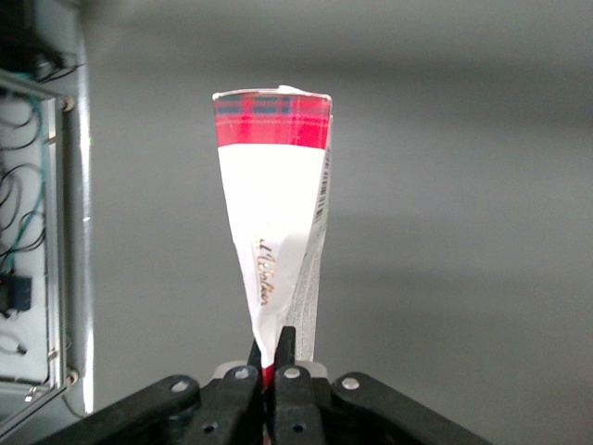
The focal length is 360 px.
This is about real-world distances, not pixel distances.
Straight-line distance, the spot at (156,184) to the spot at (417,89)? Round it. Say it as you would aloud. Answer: Eighteen inches
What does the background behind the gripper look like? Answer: It is a plain, smooth grey surface, with some wiring in a metal frame off to the left.
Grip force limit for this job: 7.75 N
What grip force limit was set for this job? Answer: 7.75 N
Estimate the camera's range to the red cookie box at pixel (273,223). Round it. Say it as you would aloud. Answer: Five inches
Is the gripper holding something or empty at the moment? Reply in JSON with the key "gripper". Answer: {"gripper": "holding something"}
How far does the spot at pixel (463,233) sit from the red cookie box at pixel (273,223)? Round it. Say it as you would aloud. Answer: Twenty-one inches
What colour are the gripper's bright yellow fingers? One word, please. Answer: Black
